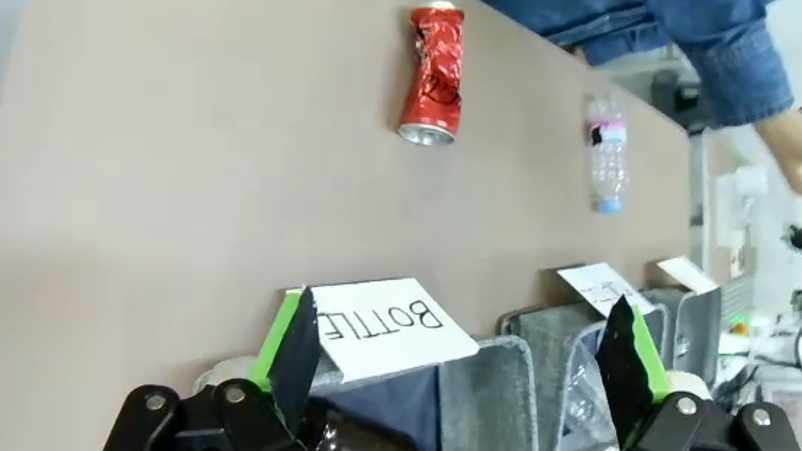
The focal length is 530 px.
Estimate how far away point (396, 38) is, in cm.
49.1
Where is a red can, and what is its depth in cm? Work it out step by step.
Pixel: (431, 116)
Endpoints: (427, 143), (442, 2)
Size in the image = √((442 - 427)² + (143 - 2)²) = 142 px
Real size ≈ 13.4 cm
Distance from the camera = focal length · real size / size in the image = 530 · 13.4 / 142 = 50.0 cm
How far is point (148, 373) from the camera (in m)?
0.313
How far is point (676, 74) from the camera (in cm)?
301.4
